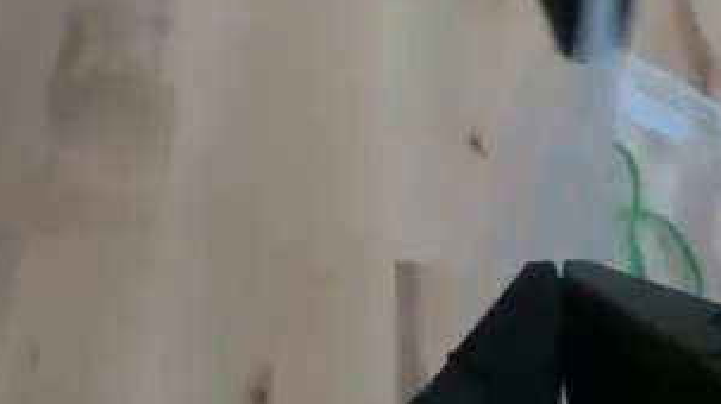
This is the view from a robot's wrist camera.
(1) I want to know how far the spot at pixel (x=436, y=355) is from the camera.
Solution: 0.306 meters.
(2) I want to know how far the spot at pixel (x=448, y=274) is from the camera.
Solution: 0.319 meters.
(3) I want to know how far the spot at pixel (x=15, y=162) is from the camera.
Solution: 0.293 meters.
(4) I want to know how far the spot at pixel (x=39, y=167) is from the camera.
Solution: 0.294 meters.
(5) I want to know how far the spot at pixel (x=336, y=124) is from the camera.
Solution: 0.331 meters.
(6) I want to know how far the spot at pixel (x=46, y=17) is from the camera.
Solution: 0.316 meters.
